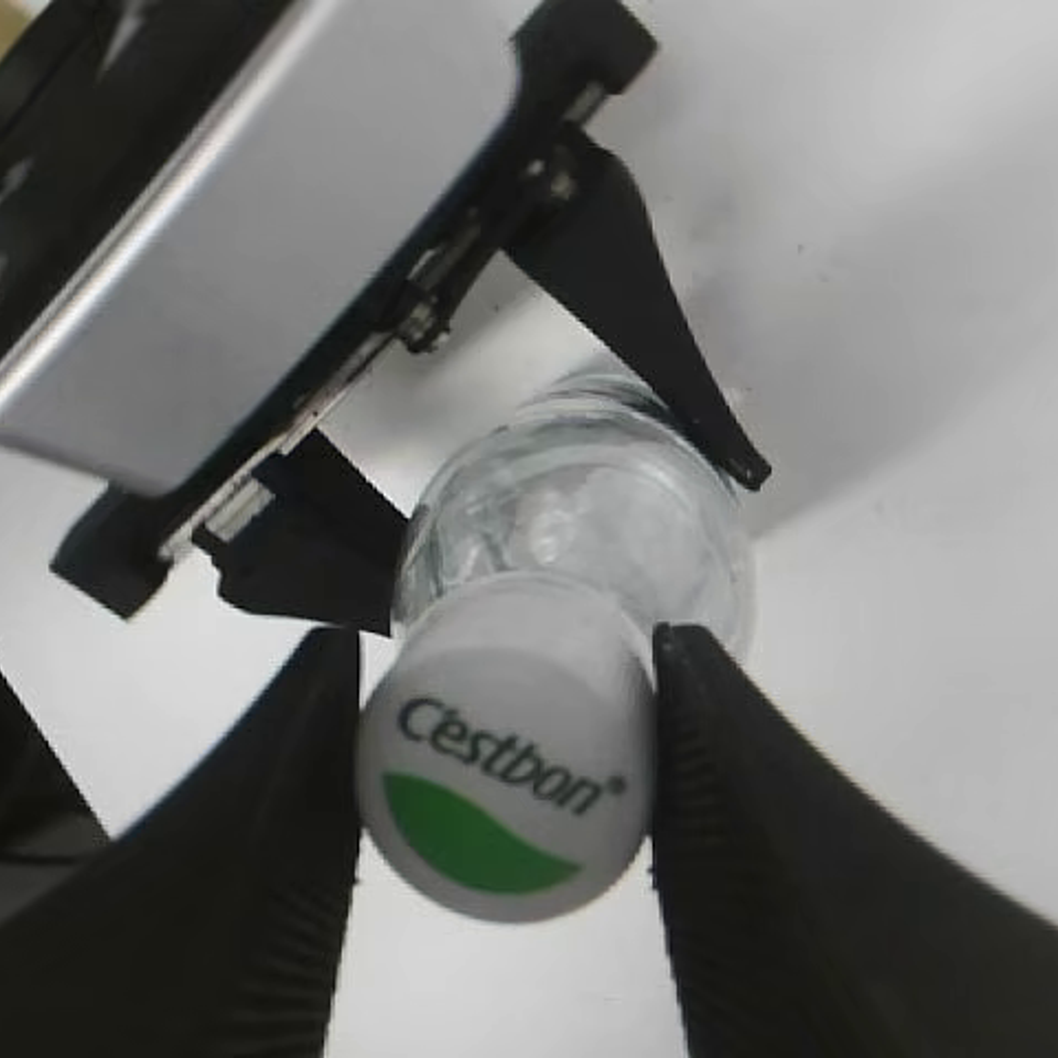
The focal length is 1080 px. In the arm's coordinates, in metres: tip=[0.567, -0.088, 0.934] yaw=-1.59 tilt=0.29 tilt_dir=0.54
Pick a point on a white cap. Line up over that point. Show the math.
White cap: at (505, 748)
Spot straight below the gripper: (510, 714)
Offset right in the image ~ 0.002 m
Offset up in the image ~ 0.005 m (measured in the arm's xy plane; from this camera angle, the point appears below the landing spot)
Image right, in the arm's axes = (cos(yaw), sin(yaw)) = (cos(-1.59), sin(-1.59)) = (-0.019, -1.000)
Image up, in the arm's axes = (-sin(yaw), cos(yaw)) = (1.000, -0.019)
Move = offset right * image right + offset up * image up = 0.002 * (-0.019, -1.000) + 0.005 * (1.000, -0.019) = (0.005, -0.002) m
Goal = tip + move = (0.567, -0.088) + (0.005, -0.002) = (0.572, -0.090) m
Distance to move = sqrt(0.005**2 + (-0.002)**2) = 0.005 m
Lined up before the move (within 0.02 m)? 0.005 < 0.02, so yes
